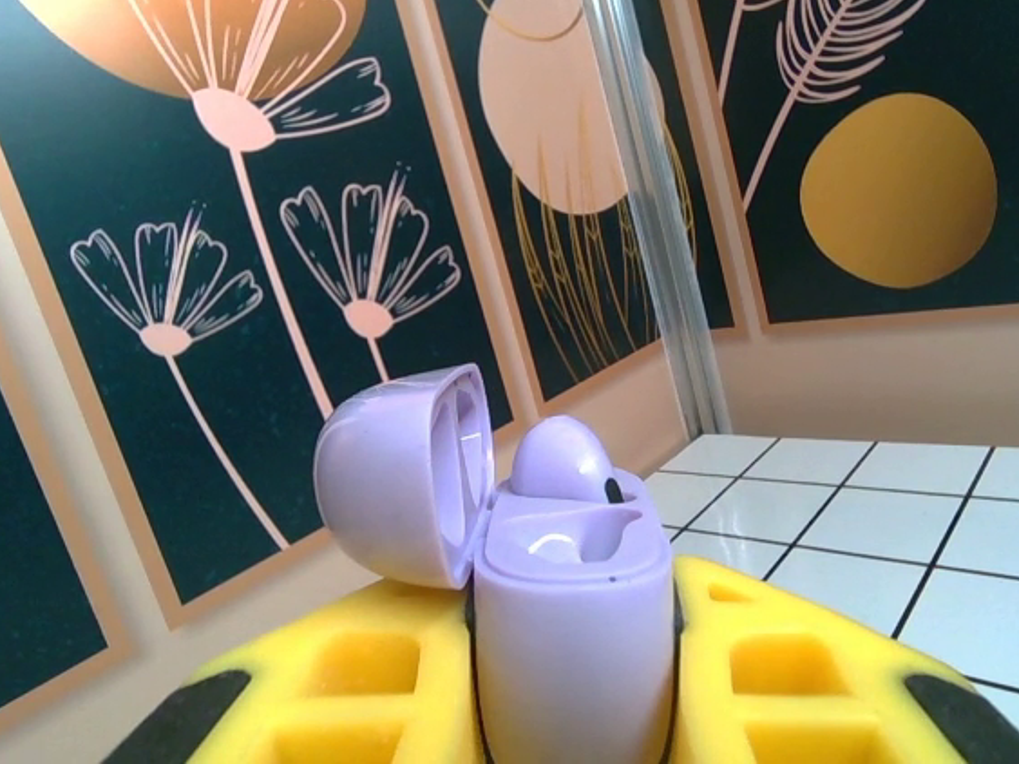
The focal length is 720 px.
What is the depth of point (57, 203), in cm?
42.0
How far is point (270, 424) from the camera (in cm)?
50.4
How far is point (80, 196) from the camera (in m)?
0.429
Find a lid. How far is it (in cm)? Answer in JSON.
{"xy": [402, 466], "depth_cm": 6.8}
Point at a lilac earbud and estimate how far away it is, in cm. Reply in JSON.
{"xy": [560, 460], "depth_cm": 8.8}
